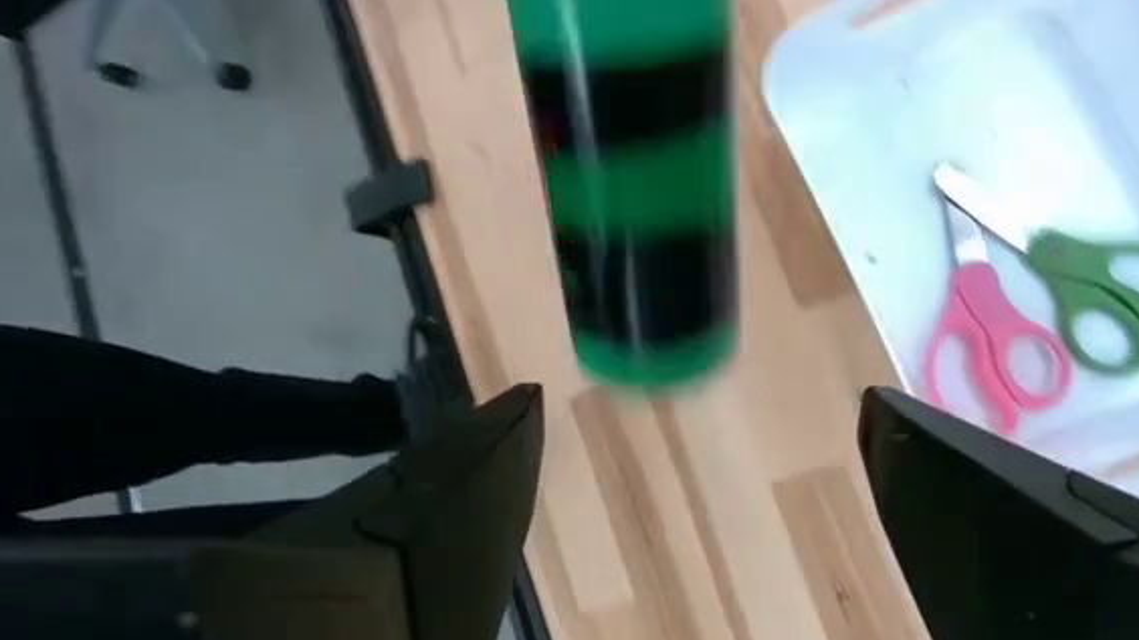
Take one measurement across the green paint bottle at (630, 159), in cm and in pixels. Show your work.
Physical size ≈ 3.1 cm
Edge pixels: (541, 161), (733, 157)
Apparent size = √((733 − 541)² + (161 − 157)²) = 192 px
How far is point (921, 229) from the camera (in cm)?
30.1
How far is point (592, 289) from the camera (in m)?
0.11
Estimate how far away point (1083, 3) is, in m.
0.27
